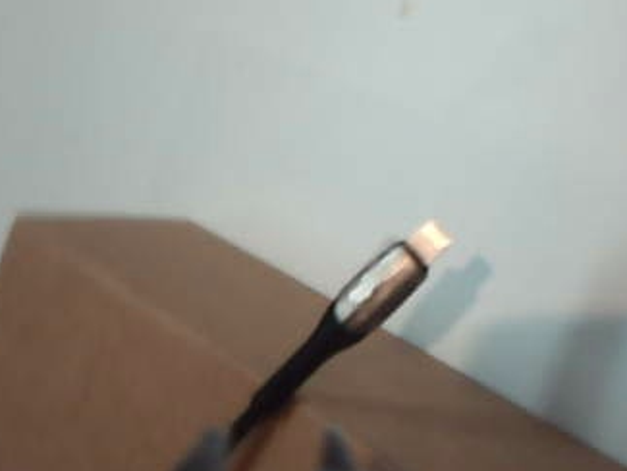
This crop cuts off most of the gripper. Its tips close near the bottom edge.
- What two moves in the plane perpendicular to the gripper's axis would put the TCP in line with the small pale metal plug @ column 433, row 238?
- 0.9 in right and 1.3 in down
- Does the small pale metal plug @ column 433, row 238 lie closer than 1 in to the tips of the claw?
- No
